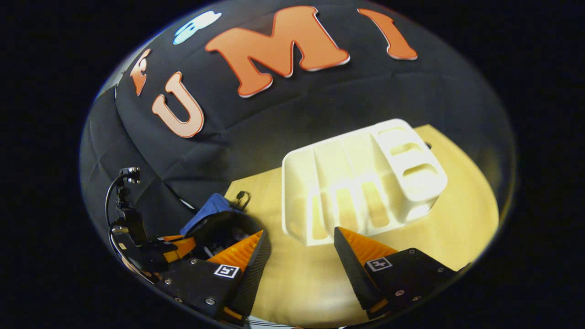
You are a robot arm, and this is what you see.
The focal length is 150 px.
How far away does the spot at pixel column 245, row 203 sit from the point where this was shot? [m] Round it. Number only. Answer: 0.60
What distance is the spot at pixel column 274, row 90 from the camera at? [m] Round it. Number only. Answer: 0.37
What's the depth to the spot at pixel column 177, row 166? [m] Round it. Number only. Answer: 0.63
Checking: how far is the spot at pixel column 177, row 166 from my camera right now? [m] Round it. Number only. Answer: 0.63
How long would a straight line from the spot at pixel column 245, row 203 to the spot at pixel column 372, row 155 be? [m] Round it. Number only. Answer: 0.53
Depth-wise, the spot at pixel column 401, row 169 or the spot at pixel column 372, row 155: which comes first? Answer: spot at pixel column 401, row 169
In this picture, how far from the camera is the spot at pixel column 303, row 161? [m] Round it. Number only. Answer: 0.40
